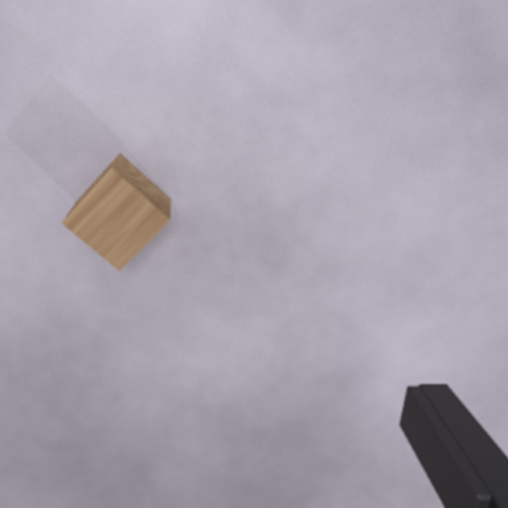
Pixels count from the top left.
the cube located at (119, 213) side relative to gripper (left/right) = Left
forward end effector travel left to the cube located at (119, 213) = 9.9 cm
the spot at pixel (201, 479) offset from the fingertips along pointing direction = 12.5 cm
